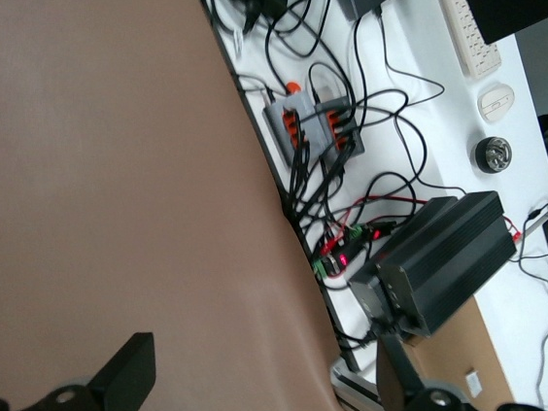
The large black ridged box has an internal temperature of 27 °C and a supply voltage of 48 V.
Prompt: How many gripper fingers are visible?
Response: Two

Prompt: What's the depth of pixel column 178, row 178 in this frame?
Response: approx. 0.480 m

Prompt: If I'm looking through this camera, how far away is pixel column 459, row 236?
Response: approx. 0.555 m

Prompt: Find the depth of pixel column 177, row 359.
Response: approx. 0.467 m

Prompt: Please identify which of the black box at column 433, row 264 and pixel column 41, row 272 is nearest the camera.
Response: pixel column 41, row 272

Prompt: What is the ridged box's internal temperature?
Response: The ridged box's internal temperature is 27 °C.

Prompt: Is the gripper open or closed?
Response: Open

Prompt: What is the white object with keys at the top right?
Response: A keyboard

